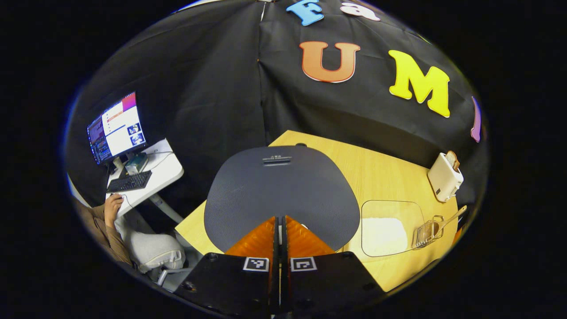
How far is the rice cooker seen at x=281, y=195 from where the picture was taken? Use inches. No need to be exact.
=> 7
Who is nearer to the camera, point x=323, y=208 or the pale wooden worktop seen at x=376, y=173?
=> point x=323, y=208
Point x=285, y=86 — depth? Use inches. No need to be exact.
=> 27
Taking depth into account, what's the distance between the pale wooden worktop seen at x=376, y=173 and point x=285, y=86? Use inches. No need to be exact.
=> 26
